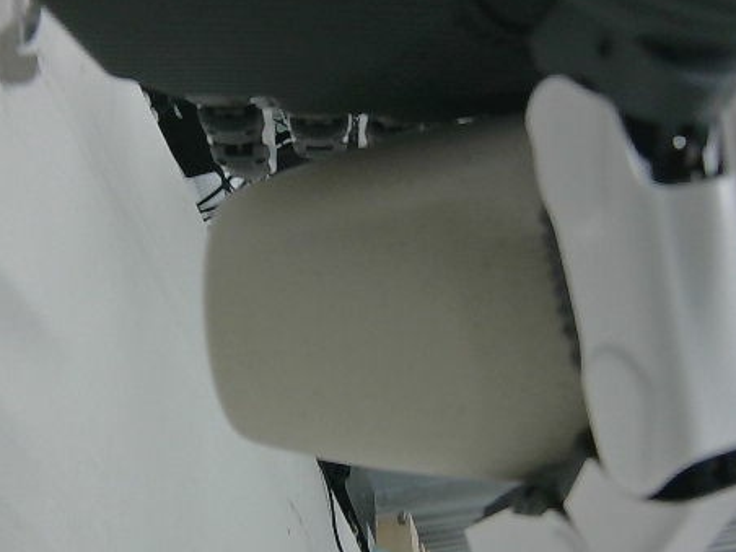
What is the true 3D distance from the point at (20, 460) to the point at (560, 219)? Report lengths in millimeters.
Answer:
~334 millimeters
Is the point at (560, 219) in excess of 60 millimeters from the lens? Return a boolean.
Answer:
true
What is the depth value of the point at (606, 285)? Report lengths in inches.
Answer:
~3.2 inches
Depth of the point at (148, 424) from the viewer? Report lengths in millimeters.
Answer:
~494 millimeters
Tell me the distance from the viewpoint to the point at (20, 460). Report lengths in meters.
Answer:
~0.345 meters
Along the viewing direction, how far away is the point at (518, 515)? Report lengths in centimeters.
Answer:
~10.6 centimeters
